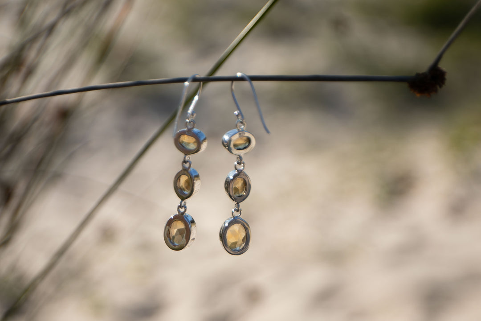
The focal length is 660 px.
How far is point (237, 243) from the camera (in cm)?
18.5
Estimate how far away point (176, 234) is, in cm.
18.5
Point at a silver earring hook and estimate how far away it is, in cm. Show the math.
Position in the image: (254, 98)
Opposite edges: (235, 74), (267, 133)
Apparent span = √((267 - 235)² + (133 - 74)²) = 67 px
Actual span ≈ 1.6 cm
Distance = focal length × actual span / apparent span = 660 × 1.6 / 67 = 15.8 cm
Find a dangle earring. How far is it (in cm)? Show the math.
Position in the image: (238, 179)
Opposite edges: (233, 254), (243, 74)
Apparent span = √((243 - 233)² + (254 - 74)²) = 180 px
Actual span ≈ 5.0 cm
Distance = focal length × actual span / apparent span = 660 × 5.0 / 180 = 18.3 cm
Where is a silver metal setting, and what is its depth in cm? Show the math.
Position in the image: (224, 235)
Opposite edges: (233, 217), (236, 254)
Apparent span = √((236 - 233)² + (254 - 217)²) = 37 px
Actual span ≈ 1.1 cm
Distance = focal length × actual span / apparent span = 660 × 1.1 / 37 = 19.6 cm
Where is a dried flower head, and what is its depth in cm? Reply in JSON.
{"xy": [428, 82], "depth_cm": 15.8}
